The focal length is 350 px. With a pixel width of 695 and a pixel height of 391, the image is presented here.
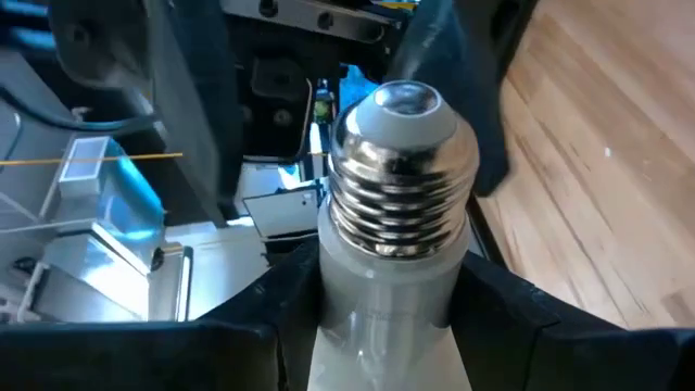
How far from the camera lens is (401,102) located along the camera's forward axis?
0.208 feet

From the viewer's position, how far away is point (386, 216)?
65mm

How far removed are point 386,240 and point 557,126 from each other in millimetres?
360

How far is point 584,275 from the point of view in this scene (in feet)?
1.118

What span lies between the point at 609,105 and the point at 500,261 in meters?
0.269

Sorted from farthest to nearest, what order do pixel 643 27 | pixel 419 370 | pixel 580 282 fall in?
pixel 580 282
pixel 643 27
pixel 419 370

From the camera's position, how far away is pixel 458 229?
73 mm

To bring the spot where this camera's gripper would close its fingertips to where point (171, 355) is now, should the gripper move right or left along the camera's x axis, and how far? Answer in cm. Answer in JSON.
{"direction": "left", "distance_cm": 2.9}

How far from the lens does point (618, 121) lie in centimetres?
28.5

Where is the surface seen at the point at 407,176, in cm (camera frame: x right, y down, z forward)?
(1.0, -0.4, 6.1)

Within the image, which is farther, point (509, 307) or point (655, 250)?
point (655, 250)

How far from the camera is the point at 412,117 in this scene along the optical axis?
0.200ft

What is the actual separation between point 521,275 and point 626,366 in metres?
0.457

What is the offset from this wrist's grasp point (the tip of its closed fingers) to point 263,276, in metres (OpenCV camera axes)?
(-0.030, -0.002, -0.032)

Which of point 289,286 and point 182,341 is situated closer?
point 182,341

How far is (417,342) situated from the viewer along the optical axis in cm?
8.2

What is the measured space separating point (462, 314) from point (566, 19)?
1.184 feet

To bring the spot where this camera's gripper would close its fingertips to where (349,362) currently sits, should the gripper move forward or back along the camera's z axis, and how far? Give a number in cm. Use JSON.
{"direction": "back", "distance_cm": 2.4}

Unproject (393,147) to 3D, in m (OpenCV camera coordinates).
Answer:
(0.007, -0.009, 0.060)

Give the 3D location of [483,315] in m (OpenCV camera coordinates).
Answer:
(0.028, 0.025, 0.074)

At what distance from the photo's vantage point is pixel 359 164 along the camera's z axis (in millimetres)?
63

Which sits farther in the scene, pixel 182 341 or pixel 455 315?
pixel 455 315

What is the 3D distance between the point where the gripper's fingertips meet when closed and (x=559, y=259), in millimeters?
342

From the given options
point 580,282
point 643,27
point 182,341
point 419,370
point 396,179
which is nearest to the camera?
point 182,341

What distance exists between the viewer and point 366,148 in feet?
0.202
